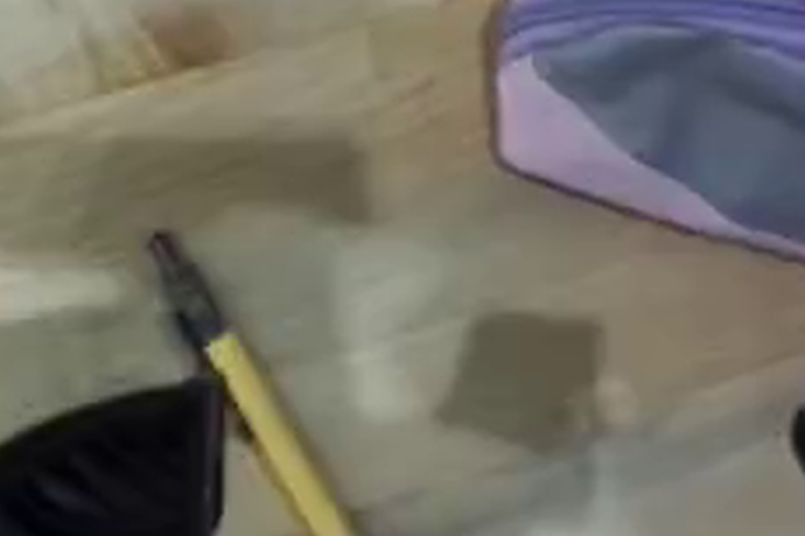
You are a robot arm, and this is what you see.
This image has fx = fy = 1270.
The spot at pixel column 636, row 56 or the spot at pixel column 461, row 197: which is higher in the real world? The spot at pixel column 636, row 56
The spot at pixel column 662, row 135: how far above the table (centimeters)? 5.6 cm
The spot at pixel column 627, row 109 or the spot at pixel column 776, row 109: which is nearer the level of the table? The spot at pixel column 627, row 109
